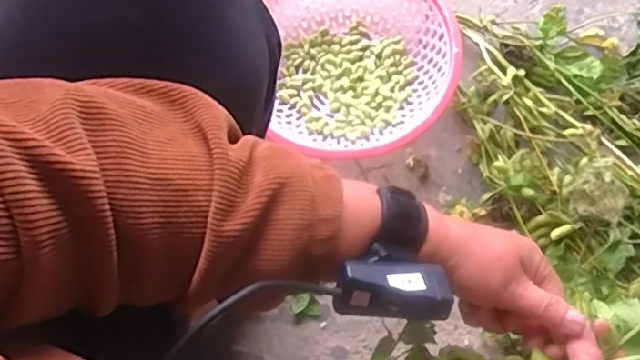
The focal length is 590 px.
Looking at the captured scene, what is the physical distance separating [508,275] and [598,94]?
476mm

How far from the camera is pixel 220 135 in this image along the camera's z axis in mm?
339

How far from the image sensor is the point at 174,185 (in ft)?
1.073

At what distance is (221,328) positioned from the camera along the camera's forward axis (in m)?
0.725

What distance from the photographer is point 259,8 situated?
1.349ft

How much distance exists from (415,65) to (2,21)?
0.526 metres

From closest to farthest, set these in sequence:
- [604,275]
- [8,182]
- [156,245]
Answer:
[8,182]
[156,245]
[604,275]

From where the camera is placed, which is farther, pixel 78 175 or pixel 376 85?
pixel 376 85

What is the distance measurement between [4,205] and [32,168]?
19 millimetres

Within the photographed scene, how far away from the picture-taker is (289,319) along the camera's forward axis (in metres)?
0.726

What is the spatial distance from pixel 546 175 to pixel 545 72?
0.475 feet

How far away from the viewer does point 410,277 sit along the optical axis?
13.98 inches

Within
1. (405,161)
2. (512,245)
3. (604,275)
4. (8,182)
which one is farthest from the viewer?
(405,161)

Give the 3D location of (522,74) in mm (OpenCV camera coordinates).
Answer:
(273, -143, 766)

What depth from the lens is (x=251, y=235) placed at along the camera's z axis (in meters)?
0.337

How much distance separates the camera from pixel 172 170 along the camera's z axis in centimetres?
32.9

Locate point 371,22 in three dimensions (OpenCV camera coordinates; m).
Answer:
(0.074, -0.218, 0.813)

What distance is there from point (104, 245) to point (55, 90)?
0.081 m

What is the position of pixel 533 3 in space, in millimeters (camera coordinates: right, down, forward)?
(310, -256, 822)

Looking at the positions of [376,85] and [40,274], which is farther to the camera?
[376,85]

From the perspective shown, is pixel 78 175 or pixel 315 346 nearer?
pixel 78 175

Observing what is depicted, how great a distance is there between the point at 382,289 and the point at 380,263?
0.070 feet

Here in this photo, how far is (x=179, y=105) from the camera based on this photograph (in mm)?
355
